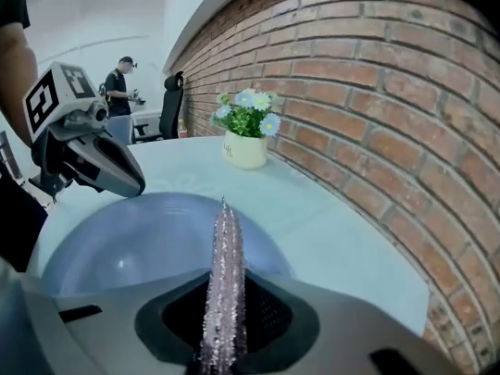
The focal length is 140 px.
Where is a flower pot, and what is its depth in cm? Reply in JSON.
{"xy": [245, 153], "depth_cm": 31.1}
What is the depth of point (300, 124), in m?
0.330
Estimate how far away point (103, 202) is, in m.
0.201
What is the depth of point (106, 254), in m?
0.130
